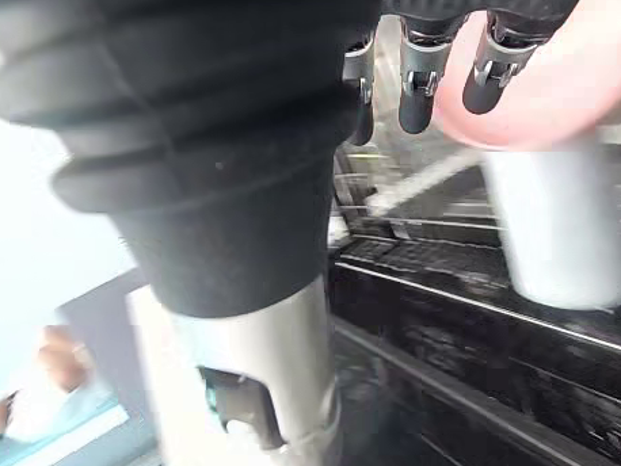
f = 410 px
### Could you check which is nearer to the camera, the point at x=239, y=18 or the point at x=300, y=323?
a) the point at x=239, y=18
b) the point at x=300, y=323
a)

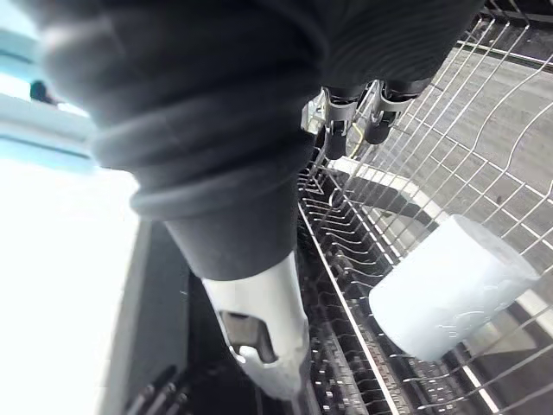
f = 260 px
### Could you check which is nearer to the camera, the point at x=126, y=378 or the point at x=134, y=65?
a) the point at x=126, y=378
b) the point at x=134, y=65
b)

